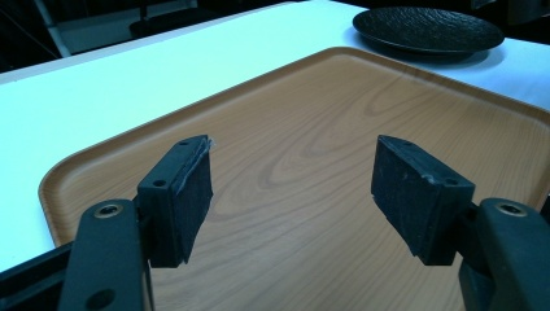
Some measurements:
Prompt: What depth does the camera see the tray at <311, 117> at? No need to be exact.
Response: The z-distance from the camera to the tray at <311, 117> is 28 centimeters.

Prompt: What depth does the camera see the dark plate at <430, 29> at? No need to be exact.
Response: The z-distance from the camera to the dark plate at <430, 29> is 45 centimeters.

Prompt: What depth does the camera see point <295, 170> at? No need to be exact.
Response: The z-distance from the camera to point <295, 170> is 22 centimeters.

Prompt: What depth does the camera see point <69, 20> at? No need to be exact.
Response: The z-distance from the camera to point <69, 20> is 151 centimeters.

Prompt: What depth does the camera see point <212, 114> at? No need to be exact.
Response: The z-distance from the camera to point <212, 114> is 29 centimeters.

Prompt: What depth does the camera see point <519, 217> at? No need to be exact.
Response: The z-distance from the camera to point <519, 217> is 7 centimeters.

